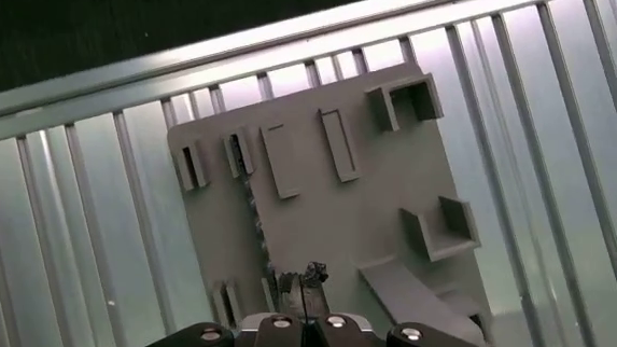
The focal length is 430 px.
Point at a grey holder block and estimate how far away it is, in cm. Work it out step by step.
Position in the image: (443, 234)
Edge pixels: (409, 238), (473, 217)
Size in pixels = sqrt((473 - 409)^2 + (238 - 217)^2) = 67 px
Real size ≈ 5.0 cm
Distance from the camera = focal length * real size / size in pixels = 430 * 5.0 / 67 = 32.1 cm
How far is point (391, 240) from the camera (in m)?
0.330
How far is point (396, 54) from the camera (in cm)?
34.5
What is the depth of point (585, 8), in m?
0.352
